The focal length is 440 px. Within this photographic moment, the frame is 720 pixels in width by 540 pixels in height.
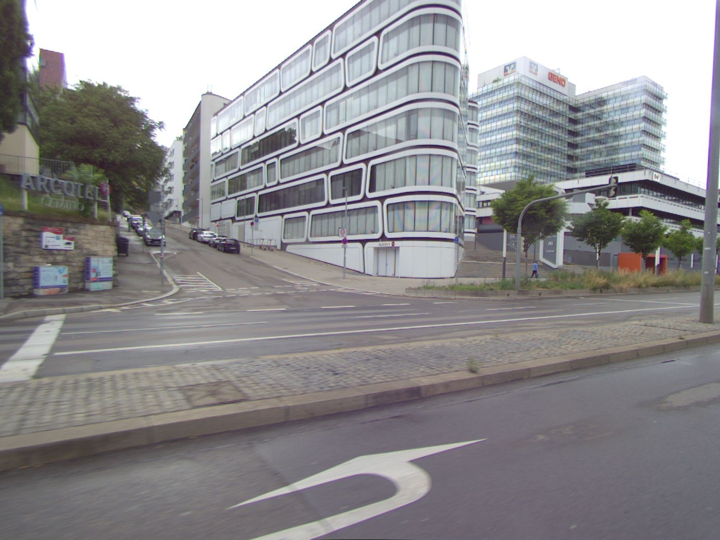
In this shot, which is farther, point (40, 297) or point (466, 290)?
point (466, 290)

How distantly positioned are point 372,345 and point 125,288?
15.5 meters

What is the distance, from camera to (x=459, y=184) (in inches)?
1644

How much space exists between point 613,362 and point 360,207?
34800mm

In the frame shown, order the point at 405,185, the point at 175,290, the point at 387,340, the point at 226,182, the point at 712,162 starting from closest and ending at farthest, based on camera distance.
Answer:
the point at 387,340 < the point at 712,162 < the point at 175,290 < the point at 405,185 < the point at 226,182

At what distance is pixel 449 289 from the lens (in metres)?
23.6

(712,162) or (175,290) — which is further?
(175,290)

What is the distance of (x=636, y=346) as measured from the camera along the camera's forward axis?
8.02 meters

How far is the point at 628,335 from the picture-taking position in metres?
8.46

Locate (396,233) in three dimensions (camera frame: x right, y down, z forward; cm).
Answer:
(300, -290, 3688)

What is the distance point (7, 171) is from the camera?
78.7ft

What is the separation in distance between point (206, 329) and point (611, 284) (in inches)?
1155

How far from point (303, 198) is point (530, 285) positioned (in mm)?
30353

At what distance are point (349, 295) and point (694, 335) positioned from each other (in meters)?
13.5

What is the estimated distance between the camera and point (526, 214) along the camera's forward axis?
2612 cm

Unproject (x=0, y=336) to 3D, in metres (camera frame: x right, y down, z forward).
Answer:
(-7.42, 1.33, 9.23)

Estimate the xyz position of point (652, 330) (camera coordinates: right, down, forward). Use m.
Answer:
(6.13, 1.22, 9.22)

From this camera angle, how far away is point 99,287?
18.3 meters

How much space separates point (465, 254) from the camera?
45.1 meters

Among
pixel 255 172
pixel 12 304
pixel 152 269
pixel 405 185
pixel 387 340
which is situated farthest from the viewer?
pixel 255 172

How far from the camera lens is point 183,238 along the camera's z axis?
171 feet

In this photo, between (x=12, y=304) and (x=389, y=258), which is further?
(x=389, y=258)

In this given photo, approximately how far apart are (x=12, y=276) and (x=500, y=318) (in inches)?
672
